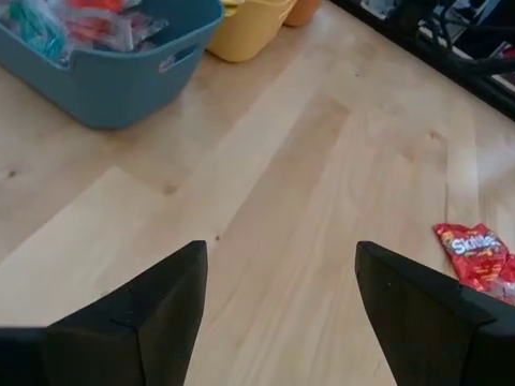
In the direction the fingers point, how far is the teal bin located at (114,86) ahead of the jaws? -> About 13.7cm.
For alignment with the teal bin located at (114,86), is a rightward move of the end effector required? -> No.
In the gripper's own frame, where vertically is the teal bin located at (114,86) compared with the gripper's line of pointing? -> Up 4.6cm.
